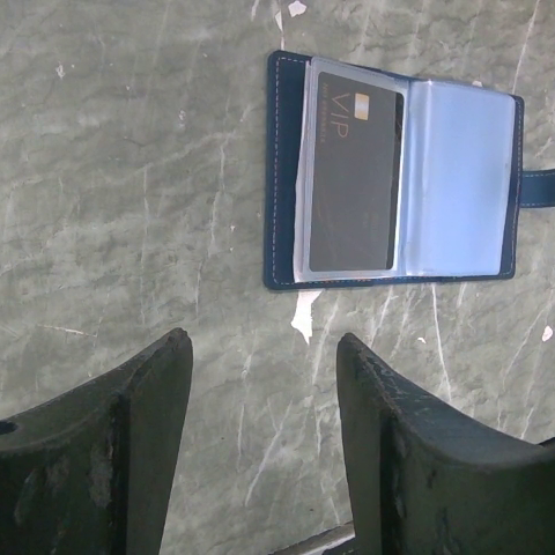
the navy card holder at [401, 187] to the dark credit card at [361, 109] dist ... 0.043 meters
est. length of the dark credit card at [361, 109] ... 0.085 meters
